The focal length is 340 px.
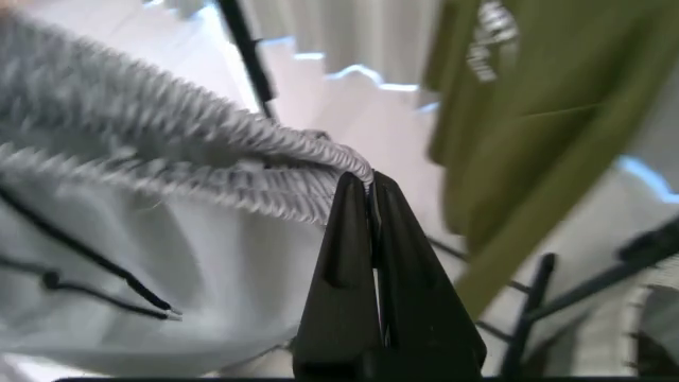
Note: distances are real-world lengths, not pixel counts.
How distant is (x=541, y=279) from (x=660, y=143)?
1.667 ft

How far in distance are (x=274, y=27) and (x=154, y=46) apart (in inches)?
25.73

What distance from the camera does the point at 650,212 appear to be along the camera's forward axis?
0.980 m

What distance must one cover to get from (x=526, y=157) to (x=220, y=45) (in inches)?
65.14

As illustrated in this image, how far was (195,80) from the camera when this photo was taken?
1.507 meters

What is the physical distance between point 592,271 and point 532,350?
0.971 ft

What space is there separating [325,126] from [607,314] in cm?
100.8

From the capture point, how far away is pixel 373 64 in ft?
4.366

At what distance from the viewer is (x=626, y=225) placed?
3.181ft

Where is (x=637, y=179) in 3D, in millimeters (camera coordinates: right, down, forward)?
(915, -35, 1031)

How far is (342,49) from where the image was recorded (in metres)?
1.337

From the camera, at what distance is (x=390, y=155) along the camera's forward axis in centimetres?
119.4

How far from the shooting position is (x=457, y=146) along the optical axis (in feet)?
1.496

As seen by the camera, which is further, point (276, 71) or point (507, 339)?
point (276, 71)

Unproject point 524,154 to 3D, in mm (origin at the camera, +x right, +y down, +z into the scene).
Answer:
(156, -31, 285)

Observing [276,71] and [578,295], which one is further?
[276,71]

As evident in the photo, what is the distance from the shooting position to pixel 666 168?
977 mm

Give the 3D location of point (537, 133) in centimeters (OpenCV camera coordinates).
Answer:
(15.6, -4.6, 26.6)

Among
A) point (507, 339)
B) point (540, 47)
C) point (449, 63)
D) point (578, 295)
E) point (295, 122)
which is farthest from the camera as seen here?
point (295, 122)

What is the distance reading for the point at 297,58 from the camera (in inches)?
59.02

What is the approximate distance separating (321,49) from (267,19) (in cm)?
34.7

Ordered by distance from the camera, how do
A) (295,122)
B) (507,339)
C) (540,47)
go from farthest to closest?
(295,122) > (507,339) > (540,47)
